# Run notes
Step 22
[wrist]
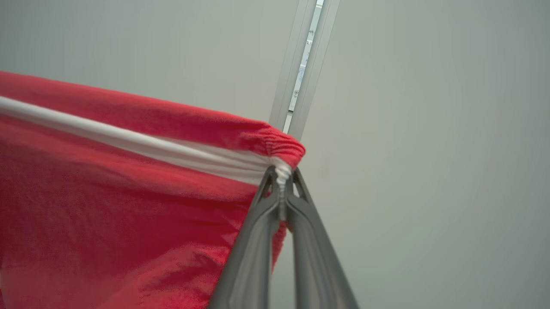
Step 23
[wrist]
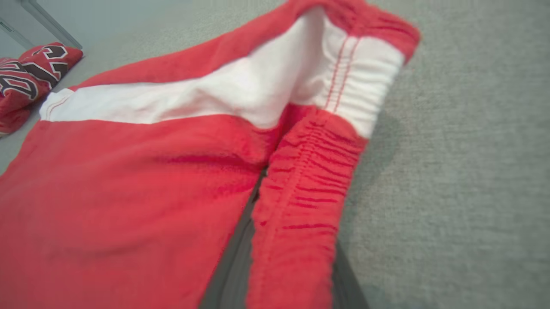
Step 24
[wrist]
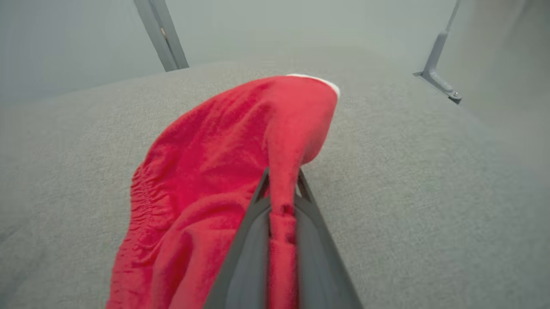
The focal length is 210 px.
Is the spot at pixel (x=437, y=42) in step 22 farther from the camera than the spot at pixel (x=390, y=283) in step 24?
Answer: Yes.
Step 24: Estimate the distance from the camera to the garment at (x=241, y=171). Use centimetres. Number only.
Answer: 12.2
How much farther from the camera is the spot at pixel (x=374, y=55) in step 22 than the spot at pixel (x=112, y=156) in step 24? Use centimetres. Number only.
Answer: 27.1
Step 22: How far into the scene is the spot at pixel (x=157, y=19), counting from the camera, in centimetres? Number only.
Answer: 50.5
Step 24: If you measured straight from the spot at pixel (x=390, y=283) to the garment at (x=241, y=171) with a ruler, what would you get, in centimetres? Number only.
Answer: 12.2
